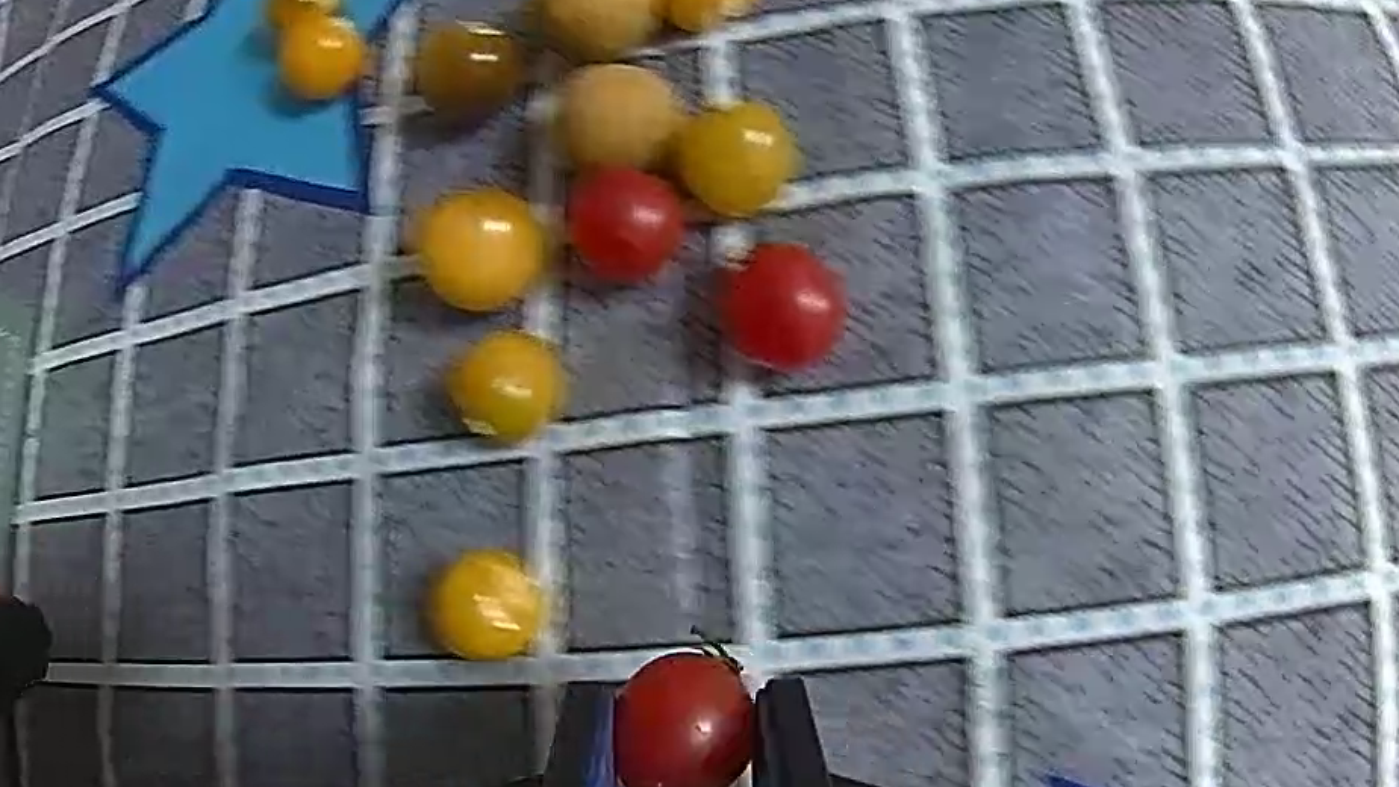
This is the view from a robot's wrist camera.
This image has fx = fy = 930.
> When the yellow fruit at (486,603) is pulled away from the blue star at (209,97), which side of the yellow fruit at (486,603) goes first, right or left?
right
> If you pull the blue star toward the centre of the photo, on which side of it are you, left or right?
right
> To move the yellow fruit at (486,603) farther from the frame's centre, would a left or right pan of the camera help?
right
